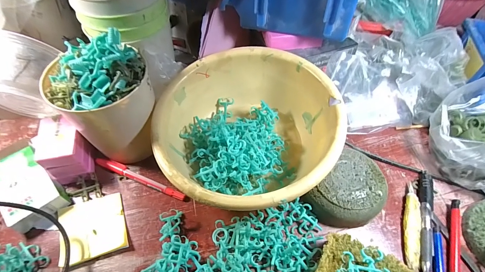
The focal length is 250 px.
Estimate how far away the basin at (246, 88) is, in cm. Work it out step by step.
Opposite edges: (151, 128), (346, 128)
Actual size across the view ≈ 25.7 cm
Apparent size = 346 − 151 = 195 px
Depth = focal length × actual size ÷ apparent size = 250 × 25.7 ÷ 195 = 32.9 cm
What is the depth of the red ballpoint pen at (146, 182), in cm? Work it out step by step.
Opposite edges: (96, 158), (185, 200)
Actual size across the view ≈ 13.6 cm
Apparent size = √((185 − 96)² + (200 − 158)²) = 98 px
Depth = focal length × actual size ÷ apparent size = 250 × 13.6 ÷ 98 = 34.7 cm
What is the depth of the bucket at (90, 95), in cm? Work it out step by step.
Opposite edges: (51, 62), (151, 154)
Actual size across the view ≈ 17.2 cm
Apparent size = √((151 − 51)² + (154 − 62)²) = 136 px
Depth = focal length × actual size ÷ apparent size = 250 × 17.2 ÷ 136 = 31.6 cm
